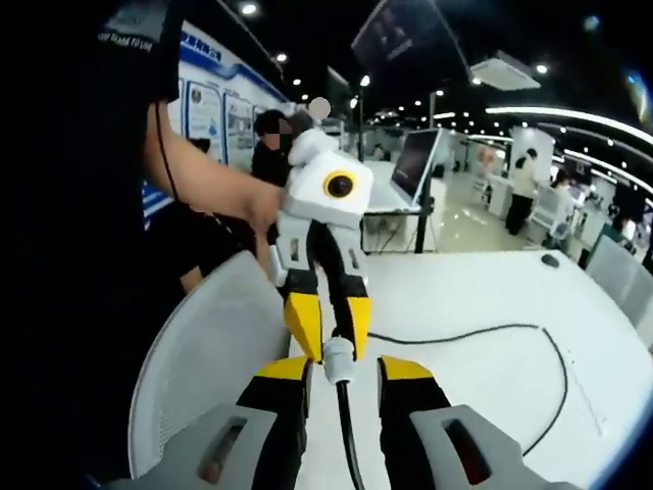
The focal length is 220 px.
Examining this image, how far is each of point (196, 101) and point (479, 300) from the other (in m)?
2.31

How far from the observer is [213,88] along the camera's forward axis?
1406 millimetres

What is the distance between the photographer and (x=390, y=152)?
4.61m

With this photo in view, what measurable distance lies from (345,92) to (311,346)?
1443 millimetres

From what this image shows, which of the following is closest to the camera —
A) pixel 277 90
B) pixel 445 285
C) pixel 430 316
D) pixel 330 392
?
pixel 330 392

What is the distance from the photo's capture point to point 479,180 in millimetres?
3724

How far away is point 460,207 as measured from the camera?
12.183 ft

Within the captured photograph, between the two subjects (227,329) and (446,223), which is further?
(446,223)

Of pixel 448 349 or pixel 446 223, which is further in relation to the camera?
pixel 446 223

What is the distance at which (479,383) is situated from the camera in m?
0.26

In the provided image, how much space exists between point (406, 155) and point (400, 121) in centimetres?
470.4

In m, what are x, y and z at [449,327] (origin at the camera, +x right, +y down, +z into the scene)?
(0.231, 0.149, 0.379)

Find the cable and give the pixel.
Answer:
(347, 430)

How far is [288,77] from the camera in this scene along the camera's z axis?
9.245ft

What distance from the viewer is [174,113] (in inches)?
41.88

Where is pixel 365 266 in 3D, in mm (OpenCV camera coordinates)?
(25, 11, 180)

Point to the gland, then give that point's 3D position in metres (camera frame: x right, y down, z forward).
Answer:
(337, 358), at (0.001, 0.062, 0.118)

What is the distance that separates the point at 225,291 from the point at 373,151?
510.8 centimetres

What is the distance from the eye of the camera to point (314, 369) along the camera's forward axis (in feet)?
1.05
